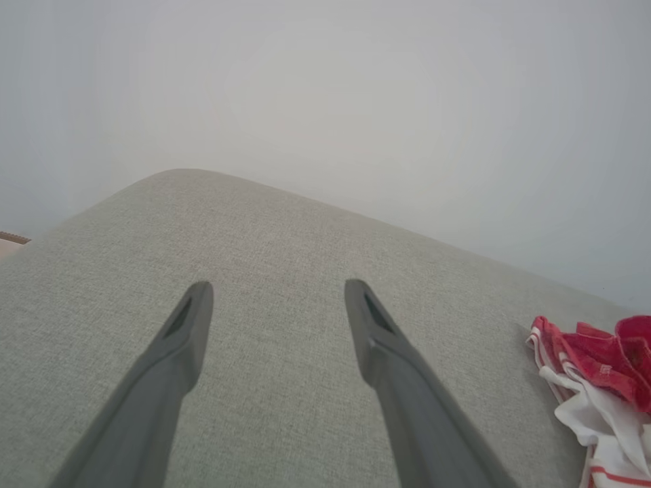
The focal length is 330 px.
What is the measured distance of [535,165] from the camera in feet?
1.986

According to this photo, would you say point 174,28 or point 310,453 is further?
point 174,28

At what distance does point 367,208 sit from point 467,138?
0.208 metres

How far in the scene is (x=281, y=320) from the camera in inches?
10.39

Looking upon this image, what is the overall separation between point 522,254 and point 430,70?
397mm

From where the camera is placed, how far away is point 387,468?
205 millimetres

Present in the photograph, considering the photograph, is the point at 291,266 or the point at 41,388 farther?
the point at 291,266

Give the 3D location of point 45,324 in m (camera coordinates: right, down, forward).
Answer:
(-0.190, 0.056, 0.205)

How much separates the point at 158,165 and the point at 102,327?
22.33 inches

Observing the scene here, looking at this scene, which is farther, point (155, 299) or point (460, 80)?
point (460, 80)

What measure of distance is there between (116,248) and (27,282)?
72mm

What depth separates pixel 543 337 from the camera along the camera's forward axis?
11.74 inches

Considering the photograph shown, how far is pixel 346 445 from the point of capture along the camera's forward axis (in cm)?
20.7

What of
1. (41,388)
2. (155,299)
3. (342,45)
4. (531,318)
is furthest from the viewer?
(342,45)

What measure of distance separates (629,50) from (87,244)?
0.738 metres

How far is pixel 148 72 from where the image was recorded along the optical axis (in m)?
0.591

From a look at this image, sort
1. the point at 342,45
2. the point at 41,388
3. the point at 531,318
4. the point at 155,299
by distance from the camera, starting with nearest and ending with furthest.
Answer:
the point at 41,388 → the point at 155,299 → the point at 531,318 → the point at 342,45

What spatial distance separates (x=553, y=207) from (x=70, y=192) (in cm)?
106.2

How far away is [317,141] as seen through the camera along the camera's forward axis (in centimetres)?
62.1

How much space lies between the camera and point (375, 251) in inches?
15.12

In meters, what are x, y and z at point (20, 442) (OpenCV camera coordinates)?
(-0.158, 0.104, 0.153)

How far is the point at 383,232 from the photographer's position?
430 millimetres

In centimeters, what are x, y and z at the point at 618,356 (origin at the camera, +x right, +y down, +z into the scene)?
(20.1, 7.7, 24.8)
